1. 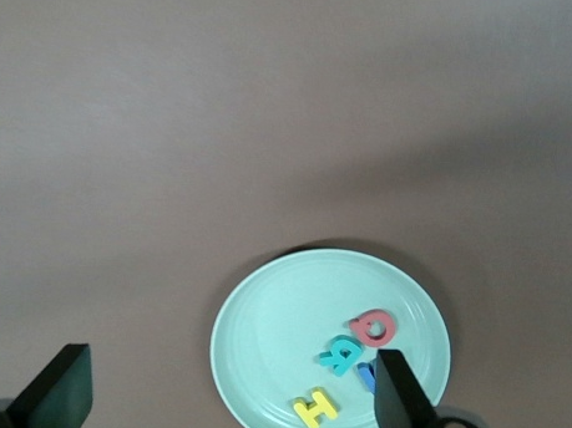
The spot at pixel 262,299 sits forty-two centimetres from the camera.
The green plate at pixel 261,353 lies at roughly forty-four centimetres from the camera.
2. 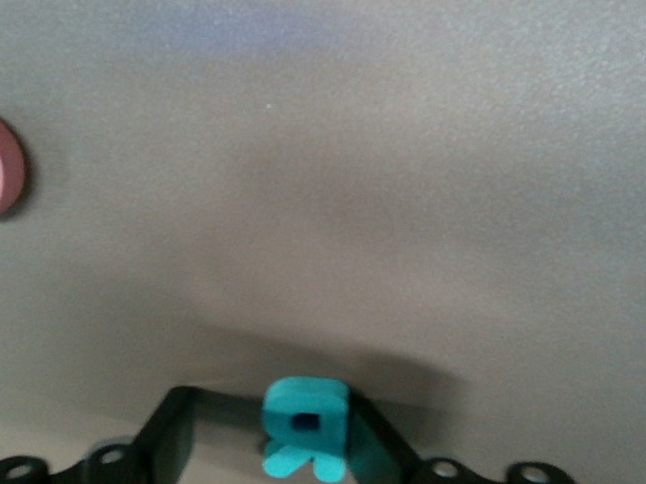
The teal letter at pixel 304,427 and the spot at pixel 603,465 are nine centimetres apart.
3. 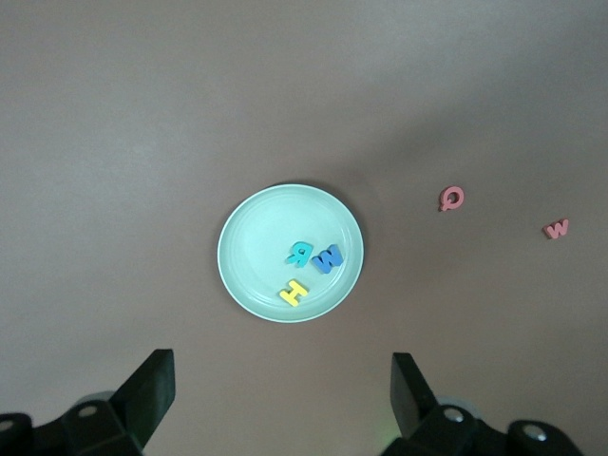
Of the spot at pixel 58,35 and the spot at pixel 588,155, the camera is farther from the spot at pixel 588,155.
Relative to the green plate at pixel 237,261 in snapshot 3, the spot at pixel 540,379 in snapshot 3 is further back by thirteen centimetres.
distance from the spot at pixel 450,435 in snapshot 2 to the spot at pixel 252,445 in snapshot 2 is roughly six centimetres
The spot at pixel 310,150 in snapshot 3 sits forty-nine centimetres from the camera.
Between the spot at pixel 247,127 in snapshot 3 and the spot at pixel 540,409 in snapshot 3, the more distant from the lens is the spot at pixel 540,409 in snapshot 3.
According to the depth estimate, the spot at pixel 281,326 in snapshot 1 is forty-three centimetres from the camera.
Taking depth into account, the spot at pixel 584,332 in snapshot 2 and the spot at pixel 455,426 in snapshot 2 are five centimetres apart.
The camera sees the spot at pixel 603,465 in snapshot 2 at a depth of fifteen centimetres.
